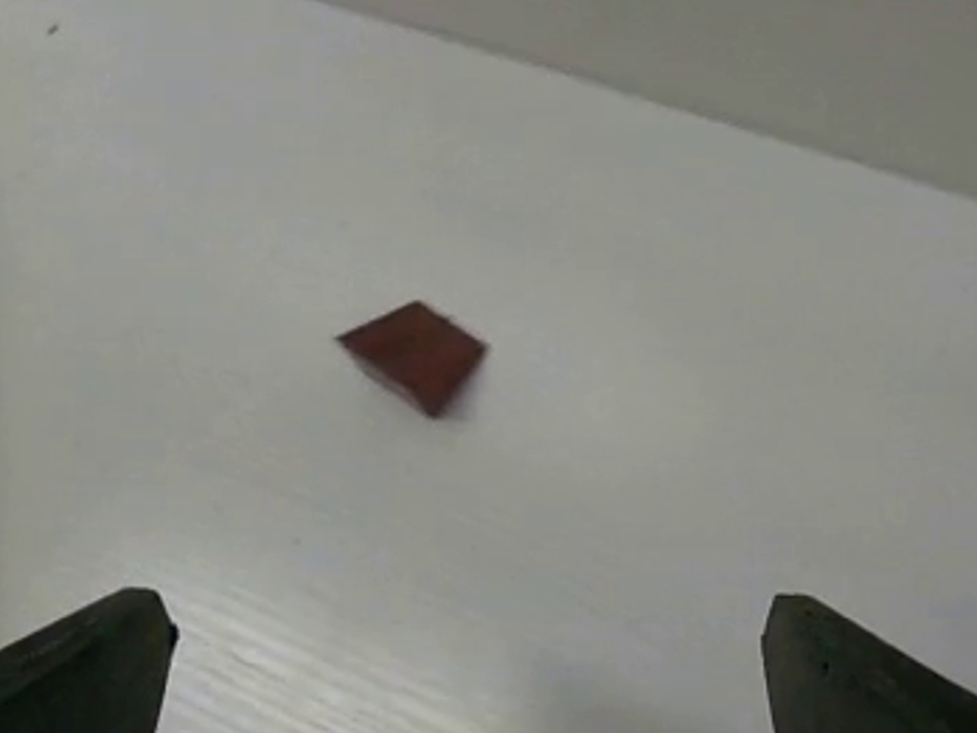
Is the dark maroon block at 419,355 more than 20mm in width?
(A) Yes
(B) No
A
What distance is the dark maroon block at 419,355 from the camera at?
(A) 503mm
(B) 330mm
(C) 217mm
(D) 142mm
B
